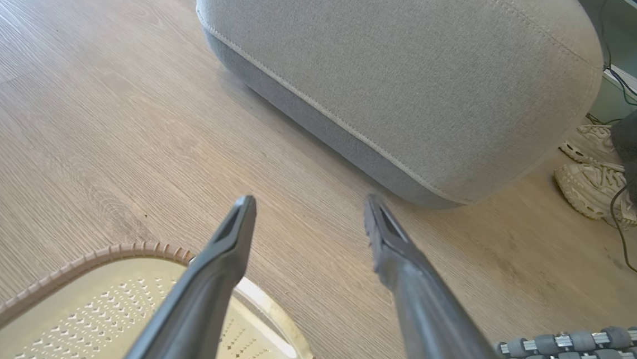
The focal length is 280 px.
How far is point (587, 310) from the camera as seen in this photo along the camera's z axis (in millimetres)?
524

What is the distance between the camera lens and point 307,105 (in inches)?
16.66

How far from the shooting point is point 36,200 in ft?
1.048

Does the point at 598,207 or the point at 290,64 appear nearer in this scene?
the point at 290,64

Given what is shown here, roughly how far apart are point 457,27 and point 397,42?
0.207ft

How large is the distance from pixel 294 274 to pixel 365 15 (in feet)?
1.120

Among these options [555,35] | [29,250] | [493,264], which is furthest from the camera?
[493,264]

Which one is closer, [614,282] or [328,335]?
[328,335]

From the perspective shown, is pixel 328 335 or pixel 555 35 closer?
pixel 555 35

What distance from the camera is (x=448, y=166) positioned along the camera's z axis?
0.357m

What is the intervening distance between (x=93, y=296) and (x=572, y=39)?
47.8 cm

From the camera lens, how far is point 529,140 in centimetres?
30.5

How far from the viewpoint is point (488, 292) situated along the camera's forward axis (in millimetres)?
469

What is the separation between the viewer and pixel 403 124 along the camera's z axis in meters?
0.354

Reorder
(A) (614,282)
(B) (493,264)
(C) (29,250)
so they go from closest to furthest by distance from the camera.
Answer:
(C) (29,250) < (B) (493,264) < (A) (614,282)

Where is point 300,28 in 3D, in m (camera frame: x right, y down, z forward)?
(-0.024, -0.199, 0.346)

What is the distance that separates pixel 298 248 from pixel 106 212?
0.254m

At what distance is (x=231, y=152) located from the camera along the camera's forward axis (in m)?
0.453

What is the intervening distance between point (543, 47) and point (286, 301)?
0.406 m

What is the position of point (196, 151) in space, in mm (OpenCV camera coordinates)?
(-196, -46, 432)

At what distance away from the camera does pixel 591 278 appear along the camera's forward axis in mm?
585

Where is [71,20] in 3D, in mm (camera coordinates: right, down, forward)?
(-474, -304, 487)

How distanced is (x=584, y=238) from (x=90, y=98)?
1.087m
